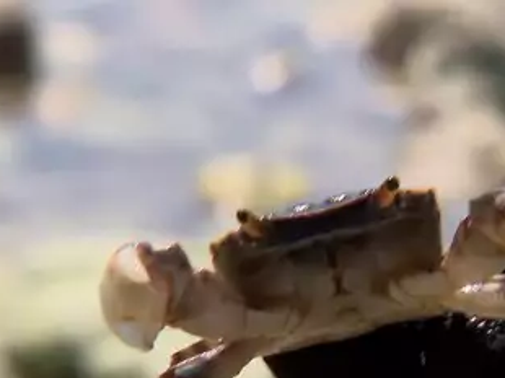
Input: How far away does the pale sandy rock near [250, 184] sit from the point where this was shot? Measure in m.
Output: 1.983 meters
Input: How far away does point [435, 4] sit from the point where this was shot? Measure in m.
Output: 2.342 meters
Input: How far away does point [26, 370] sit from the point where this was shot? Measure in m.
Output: 1.562 meters
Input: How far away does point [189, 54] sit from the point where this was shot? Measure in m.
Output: 2.185 meters
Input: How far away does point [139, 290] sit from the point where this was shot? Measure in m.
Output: 0.945 meters
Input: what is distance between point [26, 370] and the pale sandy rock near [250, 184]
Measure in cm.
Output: 47.8 centimeters
